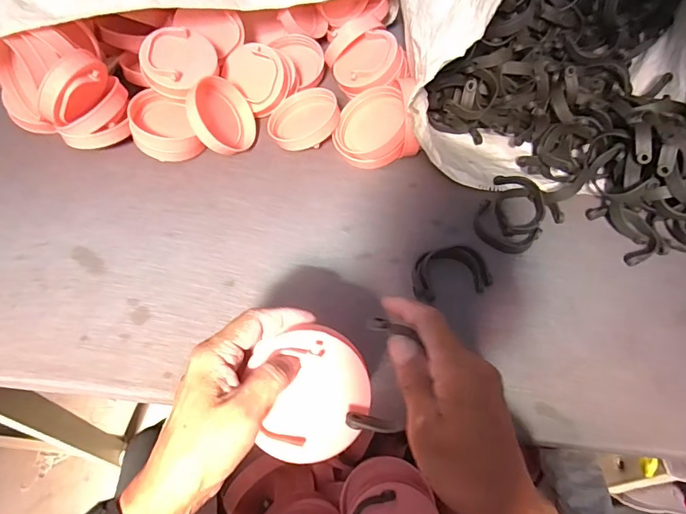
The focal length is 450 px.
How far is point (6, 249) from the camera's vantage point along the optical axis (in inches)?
19.53

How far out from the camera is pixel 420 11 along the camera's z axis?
1.670 ft

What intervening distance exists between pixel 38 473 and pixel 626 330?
3.936ft

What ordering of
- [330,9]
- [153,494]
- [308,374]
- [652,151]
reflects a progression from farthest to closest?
[330,9]
[652,151]
[308,374]
[153,494]

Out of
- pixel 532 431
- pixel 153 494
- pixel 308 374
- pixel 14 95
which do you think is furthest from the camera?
pixel 14 95

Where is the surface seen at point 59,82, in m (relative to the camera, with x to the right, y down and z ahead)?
(-0.326, -0.201, 0.505)

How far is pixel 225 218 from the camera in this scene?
1.753 ft

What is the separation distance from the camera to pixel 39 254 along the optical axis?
1.620 ft

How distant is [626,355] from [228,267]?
42.3 centimetres

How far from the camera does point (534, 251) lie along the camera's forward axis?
1.705 feet

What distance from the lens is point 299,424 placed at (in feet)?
1.055

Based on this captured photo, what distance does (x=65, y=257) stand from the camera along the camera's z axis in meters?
0.495

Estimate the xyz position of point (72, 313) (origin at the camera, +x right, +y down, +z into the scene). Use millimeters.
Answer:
(-280, 58, 457)

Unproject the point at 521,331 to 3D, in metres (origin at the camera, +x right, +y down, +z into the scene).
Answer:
(0.185, 0.077, 0.468)

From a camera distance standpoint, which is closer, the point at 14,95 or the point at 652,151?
the point at 652,151

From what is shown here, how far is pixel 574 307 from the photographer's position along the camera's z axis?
48.5cm

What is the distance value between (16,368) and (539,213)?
0.579m

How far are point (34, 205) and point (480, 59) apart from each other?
22.88 inches

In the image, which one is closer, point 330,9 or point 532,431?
point 532,431

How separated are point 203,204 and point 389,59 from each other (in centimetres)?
31.3

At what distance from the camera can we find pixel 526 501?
25.9cm

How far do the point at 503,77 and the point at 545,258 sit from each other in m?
0.249

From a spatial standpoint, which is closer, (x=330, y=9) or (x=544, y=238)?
(x=544, y=238)
